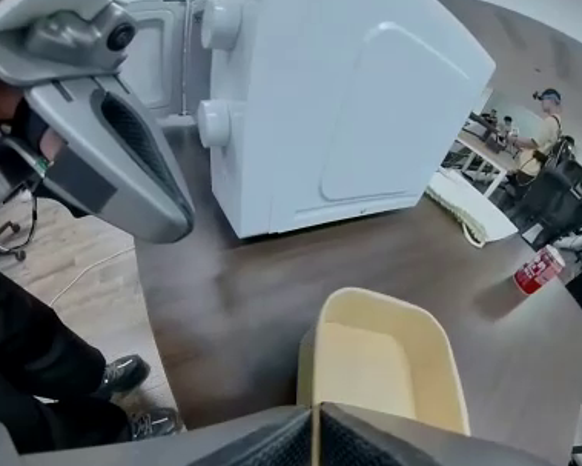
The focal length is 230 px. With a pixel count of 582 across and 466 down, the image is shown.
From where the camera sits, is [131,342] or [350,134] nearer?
[350,134]

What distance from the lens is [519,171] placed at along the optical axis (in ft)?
5.556

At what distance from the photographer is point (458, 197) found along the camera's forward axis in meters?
0.420

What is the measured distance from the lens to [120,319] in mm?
861

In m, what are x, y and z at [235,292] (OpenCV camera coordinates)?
(-0.050, 0.051, 0.199)

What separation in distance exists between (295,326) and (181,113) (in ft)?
1.702

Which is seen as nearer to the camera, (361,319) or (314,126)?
(361,319)

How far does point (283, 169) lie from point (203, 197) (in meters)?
0.145

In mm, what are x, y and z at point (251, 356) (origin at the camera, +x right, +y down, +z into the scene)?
(-32, 91, 158)

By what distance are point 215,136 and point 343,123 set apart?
0.103 meters

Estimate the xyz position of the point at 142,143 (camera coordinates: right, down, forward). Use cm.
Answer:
(-8.7, -5.5, 12.8)

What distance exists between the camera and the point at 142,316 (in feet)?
2.921

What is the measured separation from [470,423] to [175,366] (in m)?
0.259

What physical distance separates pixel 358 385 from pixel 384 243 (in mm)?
197

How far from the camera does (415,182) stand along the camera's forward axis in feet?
1.012

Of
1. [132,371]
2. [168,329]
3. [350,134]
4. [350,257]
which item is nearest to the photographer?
[168,329]

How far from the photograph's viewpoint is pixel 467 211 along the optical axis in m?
0.377

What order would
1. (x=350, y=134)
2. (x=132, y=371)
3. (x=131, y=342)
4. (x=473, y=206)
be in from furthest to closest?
1. (x=131, y=342)
2. (x=132, y=371)
3. (x=473, y=206)
4. (x=350, y=134)

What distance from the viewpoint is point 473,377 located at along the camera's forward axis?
159mm

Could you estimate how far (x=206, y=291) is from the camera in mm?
195

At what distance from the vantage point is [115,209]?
102 millimetres

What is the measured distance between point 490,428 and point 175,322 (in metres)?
0.306
